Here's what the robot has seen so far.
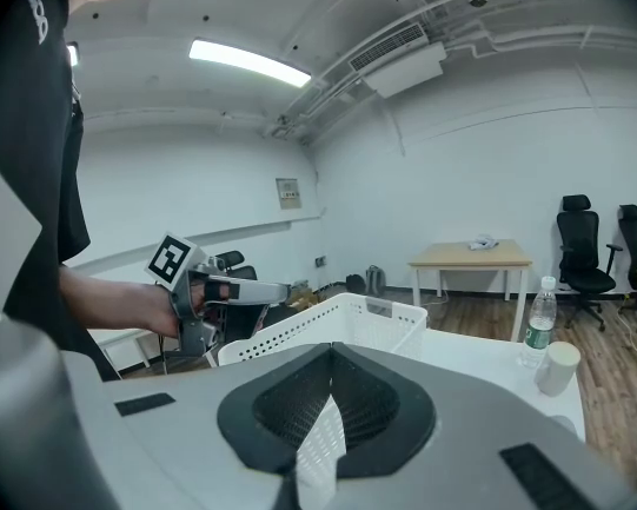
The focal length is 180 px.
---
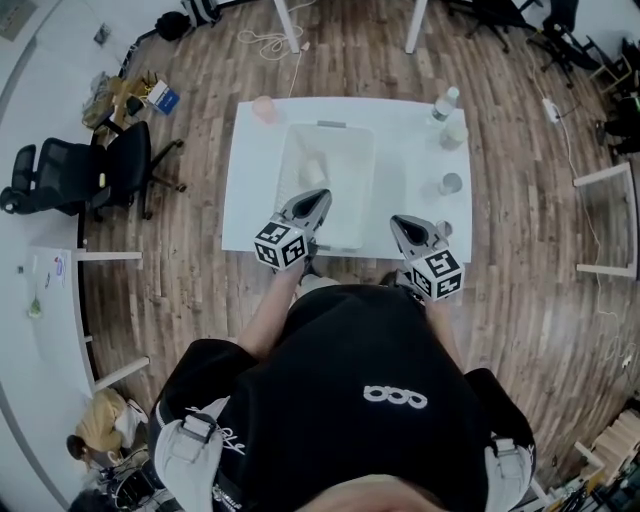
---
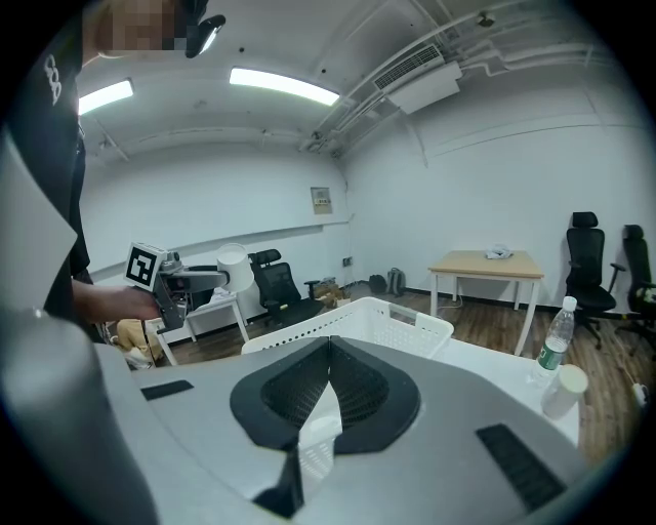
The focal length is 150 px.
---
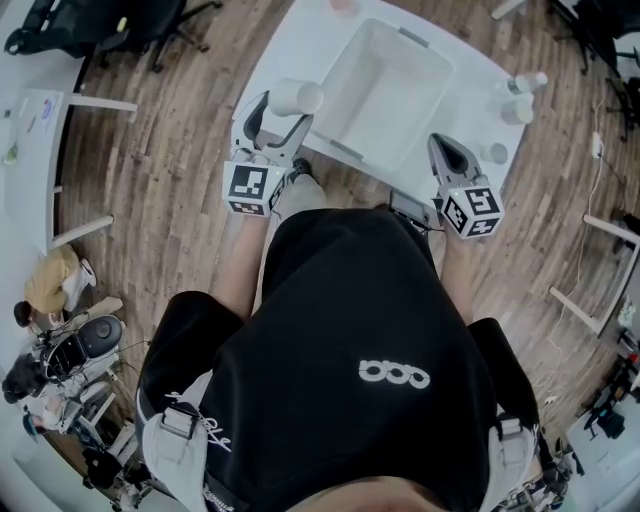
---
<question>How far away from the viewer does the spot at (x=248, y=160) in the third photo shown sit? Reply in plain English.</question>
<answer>About 2.19 meters from the camera.</answer>
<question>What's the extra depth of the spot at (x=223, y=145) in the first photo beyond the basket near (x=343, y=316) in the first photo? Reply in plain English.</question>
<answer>Roughly 1.83 meters.</answer>
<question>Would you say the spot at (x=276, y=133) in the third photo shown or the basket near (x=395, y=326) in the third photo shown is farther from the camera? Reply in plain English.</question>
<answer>The spot at (x=276, y=133) in the third photo shown is deeper.</answer>
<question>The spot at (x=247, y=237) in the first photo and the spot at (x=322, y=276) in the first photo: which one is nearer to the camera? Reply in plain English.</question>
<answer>Pretty sure it's the spot at (x=247, y=237) in the first photo.</answer>
